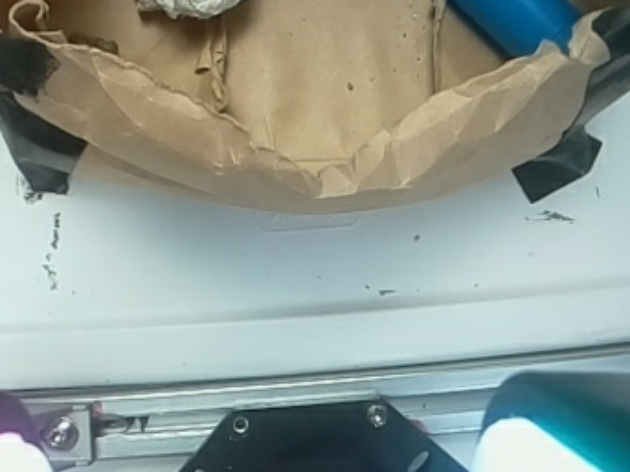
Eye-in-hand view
### So how far away from us is the point at (493,0) in this picture in cm? Number only.
27.1

### Of the two, the white tray seen at (289,280) and the point at (258,169), which one is farther back?
white tray seen at (289,280)

### How far are the point at (548,11) and the point at (493,0) from each other in cm? Number only.
2.4

### The point at (436,70) is how far from the camera in cm? Number only.
28.6

### Measure how far the white tray seen at (289,280) and the point at (59,180) are from each other. Report lengths in cm. Number only.
11.5

